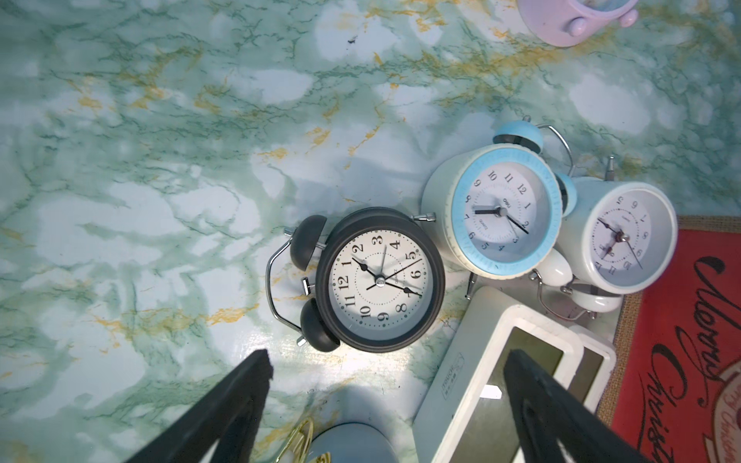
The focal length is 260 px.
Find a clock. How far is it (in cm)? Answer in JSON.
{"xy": [492, 191], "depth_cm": 17.4}
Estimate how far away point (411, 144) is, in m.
0.205
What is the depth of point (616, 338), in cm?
24.3
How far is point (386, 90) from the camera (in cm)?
19.8
